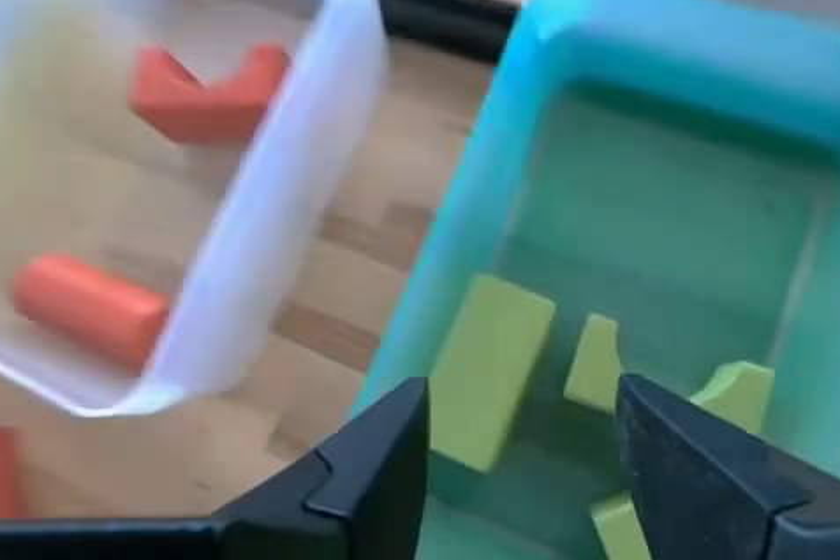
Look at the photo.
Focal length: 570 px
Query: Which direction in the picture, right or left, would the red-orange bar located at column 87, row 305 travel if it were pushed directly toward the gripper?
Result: Right
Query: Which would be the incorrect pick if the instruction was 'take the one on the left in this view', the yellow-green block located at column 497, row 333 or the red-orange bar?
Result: The yellow-green block
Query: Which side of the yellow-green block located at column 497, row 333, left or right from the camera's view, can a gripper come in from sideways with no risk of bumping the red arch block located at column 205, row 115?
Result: Right
